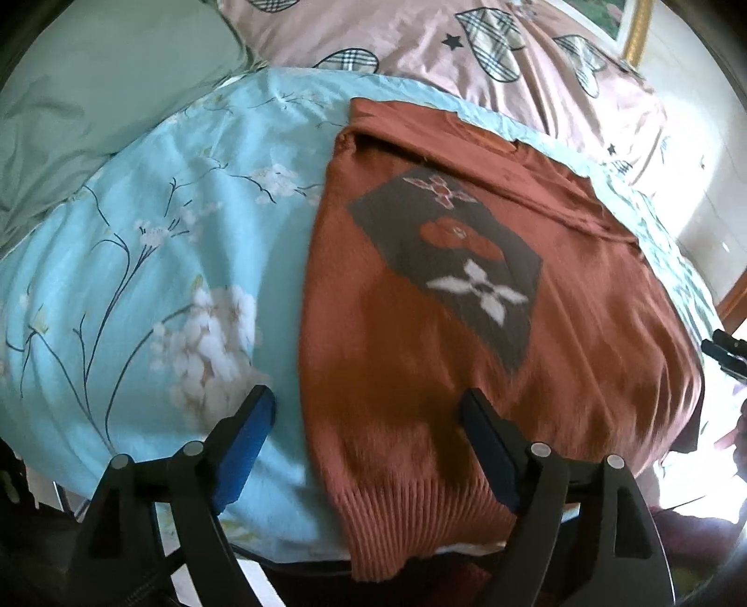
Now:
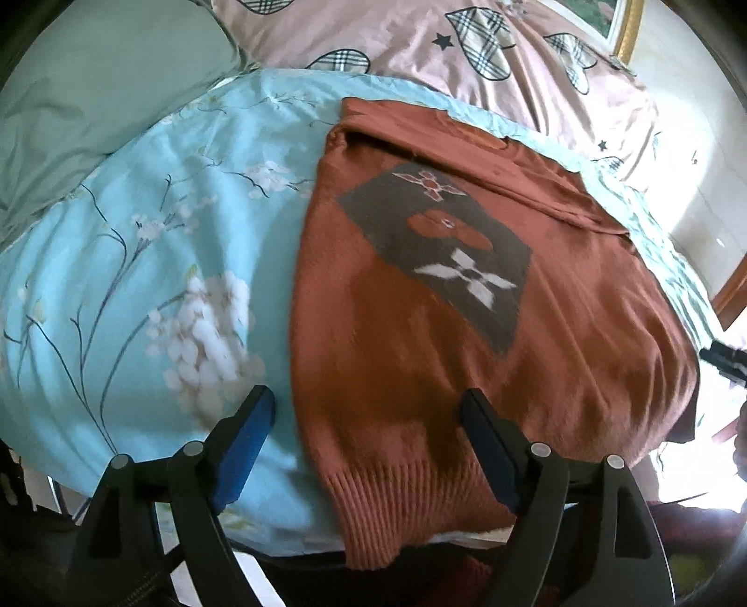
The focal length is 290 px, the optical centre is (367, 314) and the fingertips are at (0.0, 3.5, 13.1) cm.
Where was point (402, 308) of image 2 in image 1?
[413, 325]
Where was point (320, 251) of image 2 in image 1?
[329, 262]
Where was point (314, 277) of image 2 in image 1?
[323, 290]
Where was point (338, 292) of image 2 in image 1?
[348, 306]
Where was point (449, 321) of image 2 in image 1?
[460, 338]
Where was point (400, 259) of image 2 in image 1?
[411, 271]
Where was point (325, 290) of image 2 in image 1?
[334, 303]
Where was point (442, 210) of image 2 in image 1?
[454, 218]
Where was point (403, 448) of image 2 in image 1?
[413, 467]
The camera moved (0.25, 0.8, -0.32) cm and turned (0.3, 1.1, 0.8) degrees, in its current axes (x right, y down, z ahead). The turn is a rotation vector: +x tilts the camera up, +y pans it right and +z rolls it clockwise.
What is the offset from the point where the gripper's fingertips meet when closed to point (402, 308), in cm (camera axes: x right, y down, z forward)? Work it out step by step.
Same point in image 1: (413, 325)
Lens distortion: small
Without the rotation = (413, 325) rotated by (-0.3, -1.1, -0.8) degrees = (407, 326)
Parallax in y = 326 - 308 = 18 px
Pixels from centre = 326 - 314 = 12 px
Depth = (focal length * move down - pixels from centre * move ahead) / parallax = (290 * 0.8 - 12 * (-0.32)) / 18 = (232 - (-3.84)) / 18 = 235.84 / 18 = 13.1 cm
Right of the camera = (x - centre x) * depth / focal length = (402 - 367) * 13.1 / 290 = 1.6 cm
Down from the camera = (y - centre y) * depth / focal length = (308 - 314) * 13.1 / 290 = -0.3 cm
From the fingertips = (right, down, depth) - fingertips = (1.6, -0.3, 13.1) - (0.0, 3.5, 13.1) = (1.6, -3.8, 0.0) cm
Between the fingers? no
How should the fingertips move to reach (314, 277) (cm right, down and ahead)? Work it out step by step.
Same point in image 1: (323, 290)
Lens distortion: small
Without the rotation = (323, 290) rotated by (-0.3, -1.1, -0.8) degrees = (317, 292)
Parallax in y = 292 - 277 = 15 px
Pixels from centre = 292 - 314 = -22 px
Depth = (focal length * move down - pixels from centre * move ahead) / parallax = (290 * 0.8 - (-22) * (-0.32)) / 15 = (232 - 7.04) / 15 = 224.96 / 15 = 15.0 cm
Right of the camera = (x - centre x) * depth / focal length = (314 - 367) * 15.0 / 290 = -2.7 cm
Down from the camera = (y - centre y) * depth / focal length = (277 - 314) * 15.0 / 290 = -1.9 cm
From the fingertips = (right, down, depth) - fingertips = (-2.7, -1.9, 15.0) - (0.0, 3.5, 13.1) = (-2.7, -5.4, 1.9) cm
Between the fingers? no
